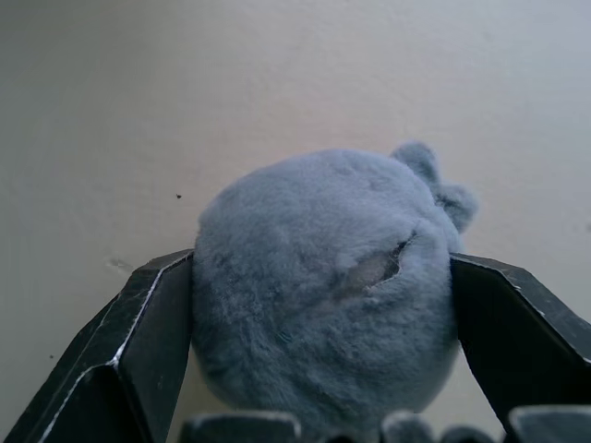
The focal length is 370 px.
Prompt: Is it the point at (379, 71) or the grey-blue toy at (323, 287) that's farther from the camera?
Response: the point at (379, 71)

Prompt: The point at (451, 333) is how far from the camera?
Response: 8.4 centimeters

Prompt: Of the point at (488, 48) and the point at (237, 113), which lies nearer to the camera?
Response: the point at (237, 113)

